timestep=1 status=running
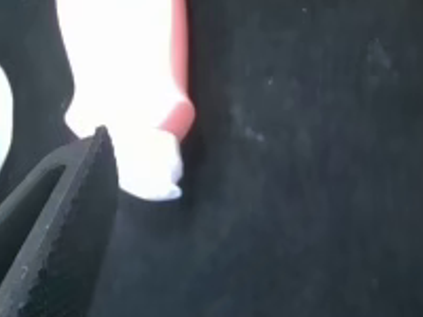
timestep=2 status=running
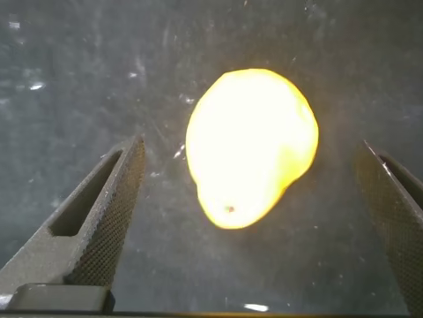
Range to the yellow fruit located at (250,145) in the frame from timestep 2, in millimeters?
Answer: Approx. 125 millimeters
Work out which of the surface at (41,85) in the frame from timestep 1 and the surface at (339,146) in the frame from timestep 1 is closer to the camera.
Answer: The surface at (339,146) in the frame from timestep 1
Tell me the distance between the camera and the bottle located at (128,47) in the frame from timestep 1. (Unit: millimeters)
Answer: Approx. 285 millimeters
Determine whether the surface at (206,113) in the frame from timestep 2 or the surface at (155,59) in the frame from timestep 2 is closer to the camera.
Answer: The surface at (206,113) in the frame from timestep 2
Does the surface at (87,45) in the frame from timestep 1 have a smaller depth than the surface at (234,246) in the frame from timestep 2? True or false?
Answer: False
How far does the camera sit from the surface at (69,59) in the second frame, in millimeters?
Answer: Approx. 180 millimeters
